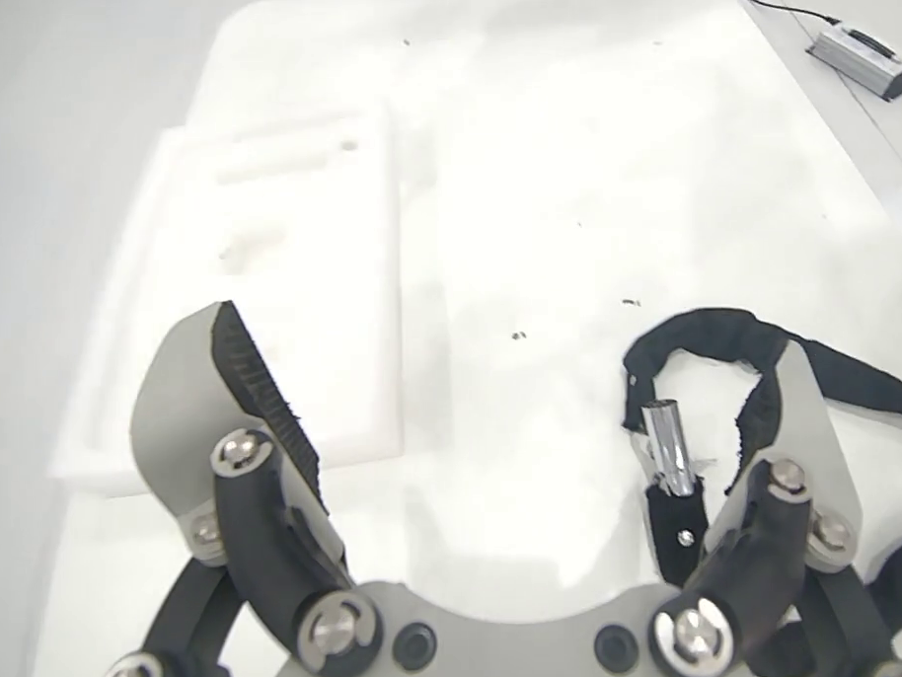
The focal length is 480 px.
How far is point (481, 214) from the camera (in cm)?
38.0
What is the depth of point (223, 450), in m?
0.081
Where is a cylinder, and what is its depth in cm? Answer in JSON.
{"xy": [665, 450], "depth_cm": 24.6}
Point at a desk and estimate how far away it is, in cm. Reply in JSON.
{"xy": [555, 132], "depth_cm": 42.2}
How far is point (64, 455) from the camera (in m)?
0.264
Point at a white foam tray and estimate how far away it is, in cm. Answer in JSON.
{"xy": [351, 377], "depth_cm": 27.7}
